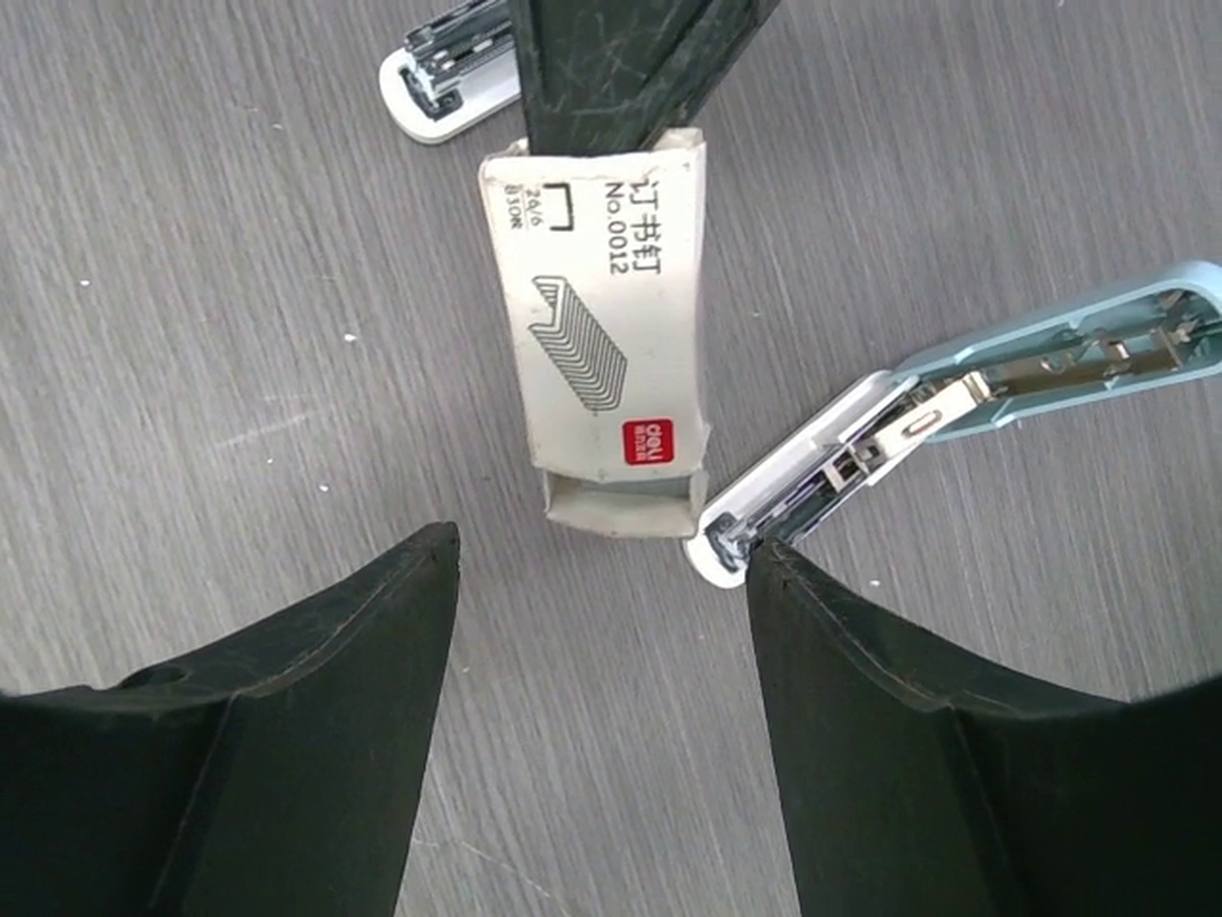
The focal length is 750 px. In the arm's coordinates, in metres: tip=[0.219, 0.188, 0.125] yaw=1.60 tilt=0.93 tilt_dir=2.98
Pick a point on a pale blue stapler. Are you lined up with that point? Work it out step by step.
Pale blue stapler: pixel (1148, 333)
Spot straight below the gripper: (599, 548)
Error right in the image ~ 0.150 m
Error up in the image ~ 0.054 m
Image right, in the arm's axes = (cos(yaw), sin(yaw)) = (cos(1.60), sin(1.60)) = (-0.029, 1.000)
Image up, in the arm's axes = (-sin(yaw), cos(yaw)) = (-1.000, -0.029)
Move = error right * image right + error up * image up = 0.150 * (-0.029, 1.000) + 0.054 * (-1.000, -0.029) = (-0.058, 0.148) m
Goal = tip + move = (0.219, 0.188) + (-0.058, 0.148) = (0.161, 0.336) m
Length of the move = sqrt((-0.058)**2 + 0.148**2) = 0.159 m
Lined up (within 0.02 m)? 0.159 >= 0.02, so no
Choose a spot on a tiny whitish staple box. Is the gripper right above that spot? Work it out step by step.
Tiny whitish staple box: pixel (600, 234)
Spot straight below the gripper: (599, 548)
Error right in the image ~ -0.011 m
Error up in the image ~ 0.049 m
Image right, in the arm's axes = (cos(yaw), sin(yaw)) = (cos(1.60), sin(1.60)) = (-0.029, 1.000)
Image up, in the arm's axes = (-sin(yaw), cos(yaw)) = (-1.000, -0.029)
Move = error right * image right + error up * image up = -0.011 * (-0.029, 1.000) + 0.049 * (-1.000, -0.029) = (-0.049, -0.012) m
Goal = tip + move = (0.219, 0.188) + (-0.049, -0.012) = (0.170, 0.176) m
Length of the move = sqrt((-0.049)**2 + (-0.012)**2) = 0.050 m
Lined up (within 0.02 m)? 0.050 >= 0.02, so no
